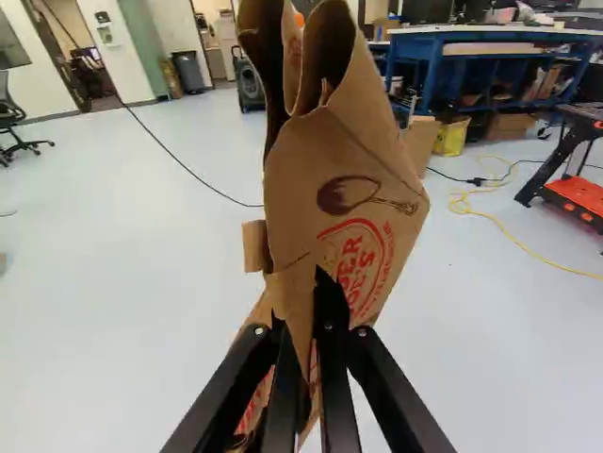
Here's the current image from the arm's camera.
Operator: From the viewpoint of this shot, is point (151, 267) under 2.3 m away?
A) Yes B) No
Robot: A)
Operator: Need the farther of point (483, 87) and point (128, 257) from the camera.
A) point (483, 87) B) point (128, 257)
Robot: A)
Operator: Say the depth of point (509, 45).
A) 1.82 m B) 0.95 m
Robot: A)
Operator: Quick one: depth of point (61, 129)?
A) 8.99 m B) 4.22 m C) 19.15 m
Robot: B)
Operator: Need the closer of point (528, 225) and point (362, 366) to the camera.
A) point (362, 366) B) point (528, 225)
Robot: A)
